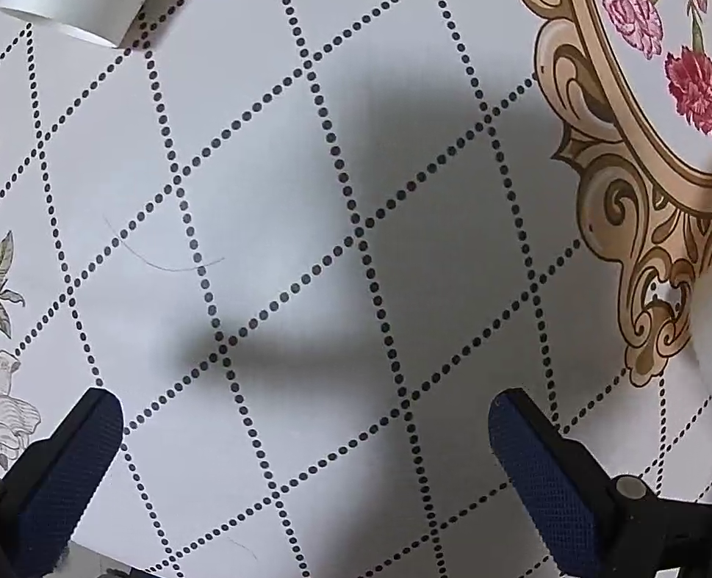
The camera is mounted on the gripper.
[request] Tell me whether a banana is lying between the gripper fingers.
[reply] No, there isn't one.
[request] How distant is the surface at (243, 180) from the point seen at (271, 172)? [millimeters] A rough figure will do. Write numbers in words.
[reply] eleven millimetres
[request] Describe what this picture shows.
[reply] Two dark gripper fingers are held open over a white patterned surface with dotted diamond lines, an ornate brown frame design with pink and red flowers, and part of a white object at the top left.
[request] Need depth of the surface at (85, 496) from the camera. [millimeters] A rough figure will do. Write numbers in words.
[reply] seventy-nine millimetres
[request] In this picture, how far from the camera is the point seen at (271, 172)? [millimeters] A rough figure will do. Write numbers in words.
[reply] one hundred fifty-six millimetres
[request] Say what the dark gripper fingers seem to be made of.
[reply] Plastic or rubber, by the look of them.
